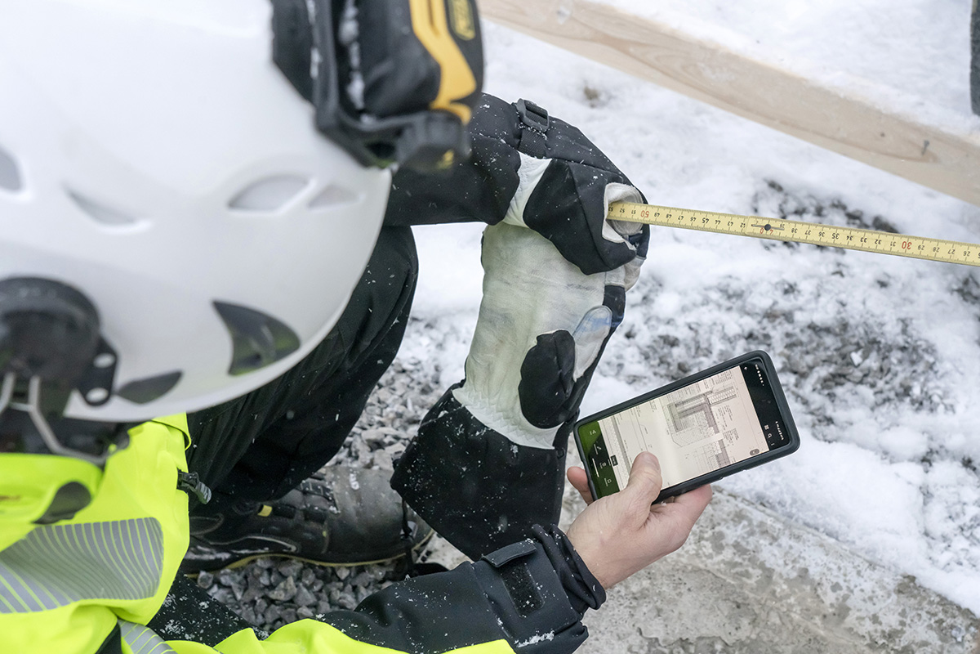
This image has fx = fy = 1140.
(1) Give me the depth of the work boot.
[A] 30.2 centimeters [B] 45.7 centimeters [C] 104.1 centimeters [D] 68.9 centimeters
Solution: C
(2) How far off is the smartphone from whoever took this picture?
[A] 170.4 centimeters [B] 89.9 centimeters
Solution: B
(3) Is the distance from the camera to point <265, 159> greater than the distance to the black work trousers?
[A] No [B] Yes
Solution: A
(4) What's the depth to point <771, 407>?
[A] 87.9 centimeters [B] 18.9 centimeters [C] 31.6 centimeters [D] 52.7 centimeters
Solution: A
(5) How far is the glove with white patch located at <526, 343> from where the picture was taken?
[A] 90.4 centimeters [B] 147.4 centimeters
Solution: A
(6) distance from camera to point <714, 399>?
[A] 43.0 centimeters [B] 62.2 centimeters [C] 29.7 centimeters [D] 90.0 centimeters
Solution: D
